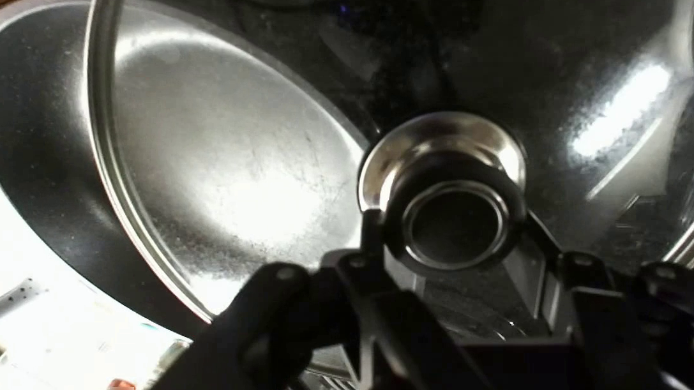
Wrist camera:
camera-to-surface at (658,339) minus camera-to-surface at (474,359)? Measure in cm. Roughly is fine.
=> 2
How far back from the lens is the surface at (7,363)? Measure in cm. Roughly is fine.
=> 59
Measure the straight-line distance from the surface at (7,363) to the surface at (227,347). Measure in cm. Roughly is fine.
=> 65
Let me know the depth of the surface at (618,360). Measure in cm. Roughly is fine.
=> 8
